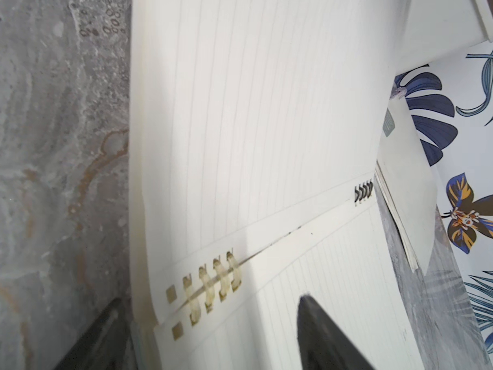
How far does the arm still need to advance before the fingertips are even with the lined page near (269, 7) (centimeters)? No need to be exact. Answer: Around 7 cm
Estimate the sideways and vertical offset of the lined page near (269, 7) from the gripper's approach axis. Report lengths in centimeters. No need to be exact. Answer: Right: 2 cm, up: 9 cm
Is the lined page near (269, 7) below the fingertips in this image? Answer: No
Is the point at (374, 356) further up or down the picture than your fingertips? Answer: Down
